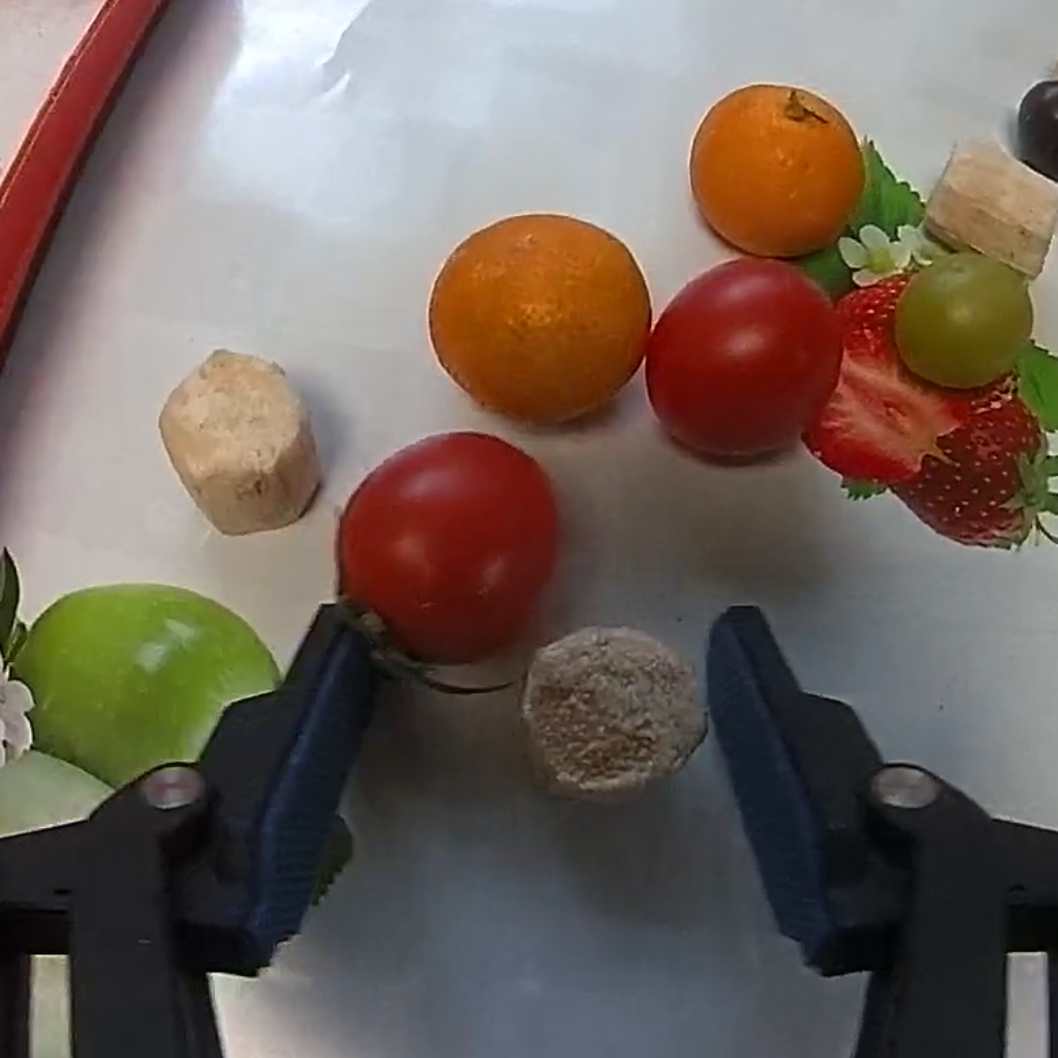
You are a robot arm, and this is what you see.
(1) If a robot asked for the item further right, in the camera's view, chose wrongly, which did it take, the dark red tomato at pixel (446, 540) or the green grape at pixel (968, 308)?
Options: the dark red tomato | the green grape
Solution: the dark red tomato
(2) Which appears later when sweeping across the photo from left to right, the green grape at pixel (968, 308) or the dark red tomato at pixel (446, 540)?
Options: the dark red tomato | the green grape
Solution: the green grape
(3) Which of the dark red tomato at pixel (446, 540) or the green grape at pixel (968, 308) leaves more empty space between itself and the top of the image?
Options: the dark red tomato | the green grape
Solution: the dark red tomato
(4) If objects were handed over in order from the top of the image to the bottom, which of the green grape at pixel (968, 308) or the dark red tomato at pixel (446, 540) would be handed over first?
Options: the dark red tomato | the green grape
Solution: the green grape
